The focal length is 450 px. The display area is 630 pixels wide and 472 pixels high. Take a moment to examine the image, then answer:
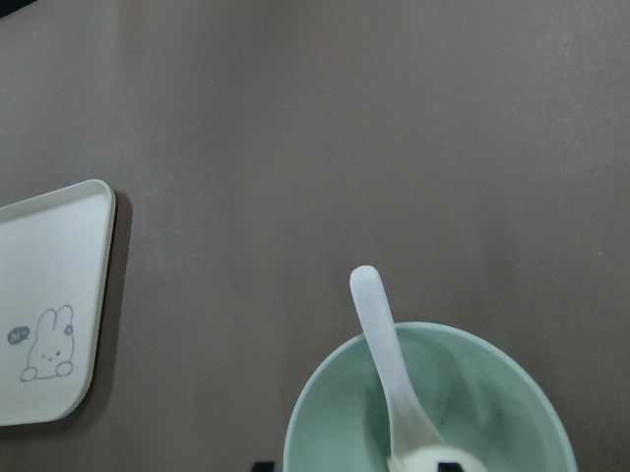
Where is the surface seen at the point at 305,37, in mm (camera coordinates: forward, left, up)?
(426, 10, 184)

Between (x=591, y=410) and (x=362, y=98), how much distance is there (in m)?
0.267

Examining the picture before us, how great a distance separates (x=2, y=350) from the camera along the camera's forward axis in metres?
0.413

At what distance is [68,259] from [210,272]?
0.532 ft

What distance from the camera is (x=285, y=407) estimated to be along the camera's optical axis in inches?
11.75

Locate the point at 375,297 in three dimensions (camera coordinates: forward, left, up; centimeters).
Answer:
(23.1, -3.0, -3.2)

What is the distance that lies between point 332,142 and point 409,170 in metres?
0.071

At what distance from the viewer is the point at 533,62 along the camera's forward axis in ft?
1.081

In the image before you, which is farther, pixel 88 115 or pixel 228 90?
pixel 88 115

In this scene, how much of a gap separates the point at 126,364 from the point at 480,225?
0.935 ft

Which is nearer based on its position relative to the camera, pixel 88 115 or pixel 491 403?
pixel 491 403

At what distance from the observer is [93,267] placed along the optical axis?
16.16 inches

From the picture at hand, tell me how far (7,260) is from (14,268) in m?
0.018

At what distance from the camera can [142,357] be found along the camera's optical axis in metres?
0.355

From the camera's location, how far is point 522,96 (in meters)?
0.322

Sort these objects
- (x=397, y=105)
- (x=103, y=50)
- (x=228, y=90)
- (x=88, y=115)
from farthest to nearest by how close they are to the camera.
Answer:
(x=103, y=50), (x=88, y=115), (x=228, y=90), (x=397, y=105)

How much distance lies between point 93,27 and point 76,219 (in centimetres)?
28.7

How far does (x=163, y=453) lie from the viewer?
317mm

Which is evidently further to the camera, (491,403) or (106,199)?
(106,199)

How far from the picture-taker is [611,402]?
0.774ft

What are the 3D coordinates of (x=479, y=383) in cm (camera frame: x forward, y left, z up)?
(23.9, -8.6, -7.8)

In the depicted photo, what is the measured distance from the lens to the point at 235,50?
45.5 centimetres

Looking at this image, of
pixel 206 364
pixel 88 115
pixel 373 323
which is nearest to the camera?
pixel 373 323
